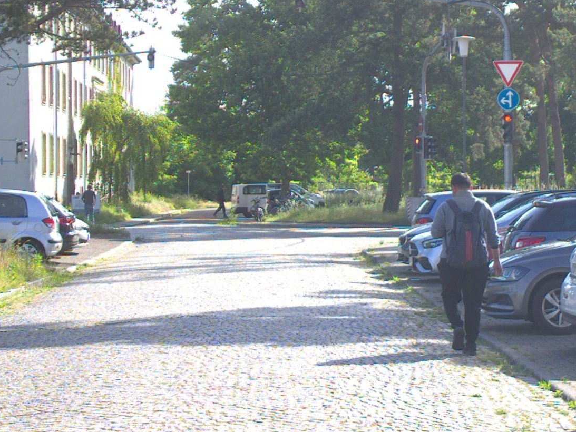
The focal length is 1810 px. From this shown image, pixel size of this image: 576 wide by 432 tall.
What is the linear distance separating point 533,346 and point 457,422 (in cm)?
607

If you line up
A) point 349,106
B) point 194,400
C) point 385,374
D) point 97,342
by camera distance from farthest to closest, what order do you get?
point 349,106 → point 97,342 → point 385,374 → point 194,400

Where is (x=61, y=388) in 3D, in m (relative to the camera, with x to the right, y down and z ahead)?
(-1.73, 1.31, 13.84)

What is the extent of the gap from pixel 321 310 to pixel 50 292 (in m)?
6.30

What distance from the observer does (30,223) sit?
34.1 metres

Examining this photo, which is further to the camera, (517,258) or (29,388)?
(517,258)

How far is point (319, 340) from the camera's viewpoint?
59.7 feet

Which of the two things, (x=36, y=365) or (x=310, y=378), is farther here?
(x=36, y=365)

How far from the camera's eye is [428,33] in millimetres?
77947

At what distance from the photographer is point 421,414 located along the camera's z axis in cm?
1240

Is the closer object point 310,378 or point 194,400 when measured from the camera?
point 194,400

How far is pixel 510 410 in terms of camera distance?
13049 millimetres

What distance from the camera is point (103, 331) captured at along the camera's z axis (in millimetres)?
19585

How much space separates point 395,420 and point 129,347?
563 centimetres

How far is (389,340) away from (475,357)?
154 centimetres

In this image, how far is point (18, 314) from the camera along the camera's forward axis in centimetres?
2274

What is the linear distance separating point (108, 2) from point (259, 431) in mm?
41896

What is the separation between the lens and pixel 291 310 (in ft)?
73.1

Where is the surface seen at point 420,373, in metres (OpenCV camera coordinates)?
(1.12, 1.32, 15.20)

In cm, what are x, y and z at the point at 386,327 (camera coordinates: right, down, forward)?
(109, 123, 2008)

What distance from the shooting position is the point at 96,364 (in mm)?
15637

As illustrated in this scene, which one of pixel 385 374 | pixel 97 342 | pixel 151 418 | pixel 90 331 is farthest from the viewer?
pixel 90 331

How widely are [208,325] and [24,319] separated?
2926mm
